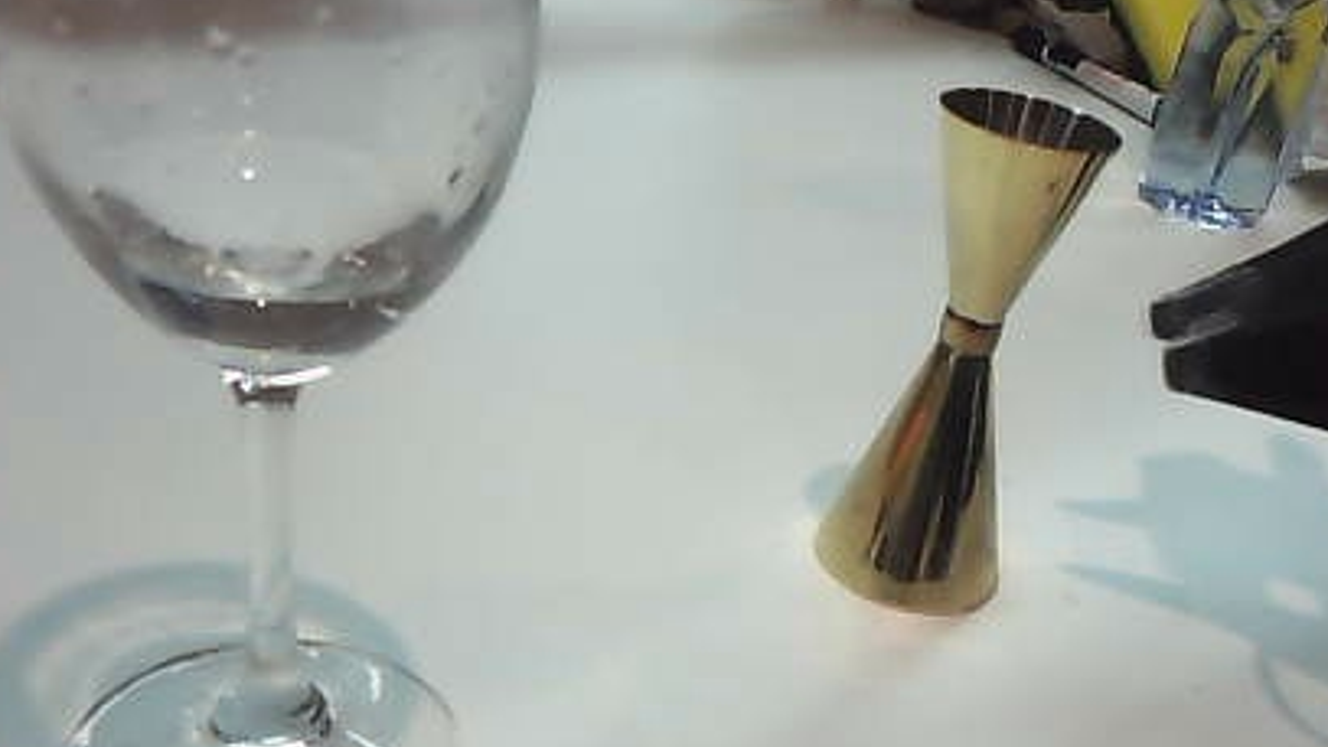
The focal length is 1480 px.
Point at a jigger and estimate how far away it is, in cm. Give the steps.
Pixel: (905, 539)
Opposite edges: (894, 605), (1036, 100)
Size in the image = √((1036 − 894)² + (605 − 100)²) = 525 px
True size ≈ 13.0 cm
Distance from the camera = focal length × true size ÷ size in the image = 1480 × 13.0 ÷ 525 = 36.6 cm
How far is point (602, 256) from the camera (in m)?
0.53
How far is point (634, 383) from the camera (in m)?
0.46
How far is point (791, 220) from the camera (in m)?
0.60
